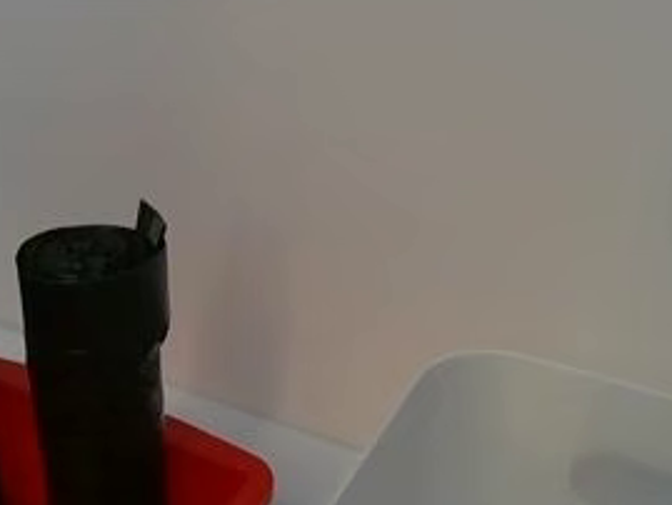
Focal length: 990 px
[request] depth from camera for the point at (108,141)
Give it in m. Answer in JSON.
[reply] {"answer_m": 0.461}
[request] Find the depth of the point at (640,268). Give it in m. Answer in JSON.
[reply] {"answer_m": 0.381}
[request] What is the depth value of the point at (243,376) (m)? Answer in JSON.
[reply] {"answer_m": 0.496}
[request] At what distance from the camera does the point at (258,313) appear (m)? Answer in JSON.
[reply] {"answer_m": 0.472}
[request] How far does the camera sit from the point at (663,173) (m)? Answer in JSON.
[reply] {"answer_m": 0.359}
